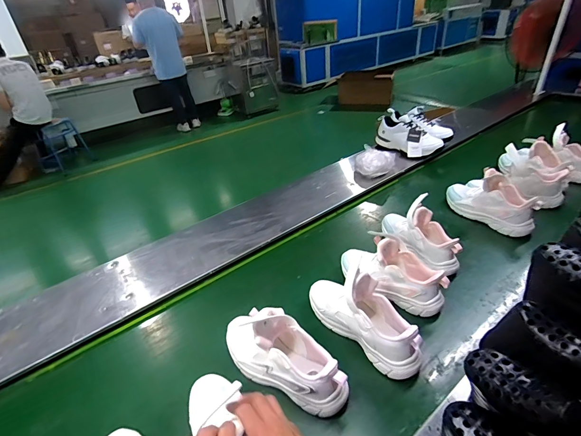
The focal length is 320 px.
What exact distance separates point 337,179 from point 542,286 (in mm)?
884

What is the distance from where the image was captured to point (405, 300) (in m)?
0.732

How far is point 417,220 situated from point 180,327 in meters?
0.645

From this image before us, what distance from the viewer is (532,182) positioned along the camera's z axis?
40.06 inches

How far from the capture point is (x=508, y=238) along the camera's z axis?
0.936m

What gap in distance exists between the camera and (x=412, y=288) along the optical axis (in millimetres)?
711

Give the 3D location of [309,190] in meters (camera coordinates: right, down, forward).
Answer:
(0.072, -0.103, 1.223)

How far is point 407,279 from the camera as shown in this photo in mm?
713

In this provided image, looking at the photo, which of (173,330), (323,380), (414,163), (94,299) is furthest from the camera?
(414,163)

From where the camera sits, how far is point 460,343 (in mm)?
667

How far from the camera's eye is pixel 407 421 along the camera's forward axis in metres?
0.573

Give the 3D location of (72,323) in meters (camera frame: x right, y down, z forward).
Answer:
(-0.517, 0.249, 0.770)

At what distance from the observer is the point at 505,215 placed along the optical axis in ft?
3.046

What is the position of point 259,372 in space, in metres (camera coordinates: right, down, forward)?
(-0.058, 0.291, 0.612)

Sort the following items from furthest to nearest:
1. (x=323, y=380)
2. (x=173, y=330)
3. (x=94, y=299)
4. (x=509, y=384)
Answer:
(x=94, y=299), (x=173, y=330), (x=323, y=380), (x=509, y=384)

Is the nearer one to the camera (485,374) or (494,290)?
(485,374)

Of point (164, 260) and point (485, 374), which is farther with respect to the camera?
point (164, 260)

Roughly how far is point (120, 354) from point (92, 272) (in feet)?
1.077

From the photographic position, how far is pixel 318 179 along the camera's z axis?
129.6 centimetres

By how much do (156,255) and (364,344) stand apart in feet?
1.962

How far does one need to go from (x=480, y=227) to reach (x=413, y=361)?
58.7 cm

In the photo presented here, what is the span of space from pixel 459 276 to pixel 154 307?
2.558 feet

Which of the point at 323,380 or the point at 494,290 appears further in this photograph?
the point at 494,290
